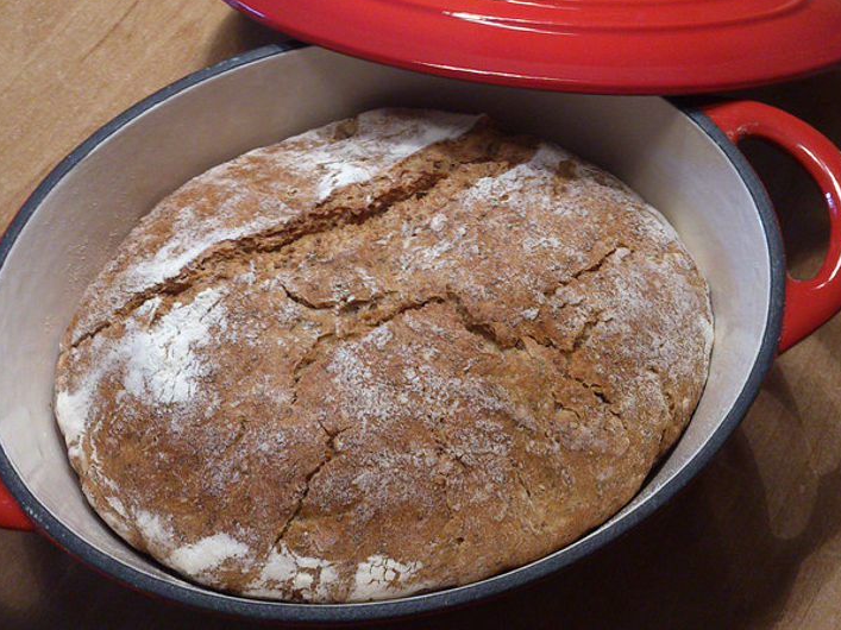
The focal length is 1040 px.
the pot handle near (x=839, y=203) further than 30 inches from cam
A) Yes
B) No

B

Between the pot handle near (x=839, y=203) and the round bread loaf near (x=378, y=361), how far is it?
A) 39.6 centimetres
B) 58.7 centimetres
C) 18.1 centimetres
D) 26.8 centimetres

C

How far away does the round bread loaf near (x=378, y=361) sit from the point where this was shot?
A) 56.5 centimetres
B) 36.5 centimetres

B

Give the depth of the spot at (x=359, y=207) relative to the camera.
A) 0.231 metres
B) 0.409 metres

B

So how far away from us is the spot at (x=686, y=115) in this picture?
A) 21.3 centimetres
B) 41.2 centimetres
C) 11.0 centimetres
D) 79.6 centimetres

B

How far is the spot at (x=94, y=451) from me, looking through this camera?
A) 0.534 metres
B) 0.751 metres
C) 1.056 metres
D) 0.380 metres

D

